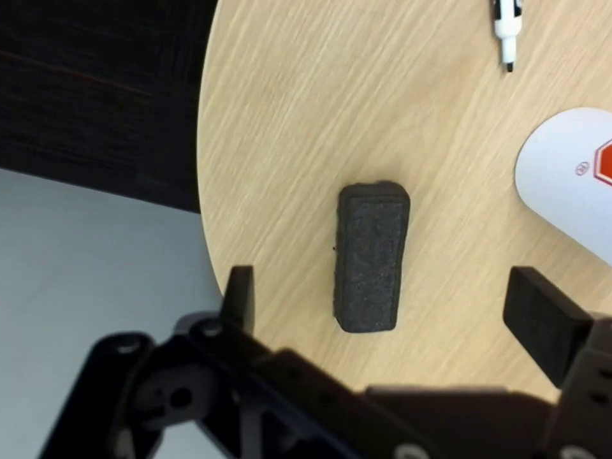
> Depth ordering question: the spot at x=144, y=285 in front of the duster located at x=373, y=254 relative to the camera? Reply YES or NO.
NO.
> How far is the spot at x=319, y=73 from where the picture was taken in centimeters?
32.7
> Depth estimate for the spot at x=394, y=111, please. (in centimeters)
34.5
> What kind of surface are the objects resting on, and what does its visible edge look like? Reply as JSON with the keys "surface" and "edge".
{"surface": "light wood-grain tabletop", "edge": "curved"}
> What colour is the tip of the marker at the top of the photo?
Black
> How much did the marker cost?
Can't tell from the photo
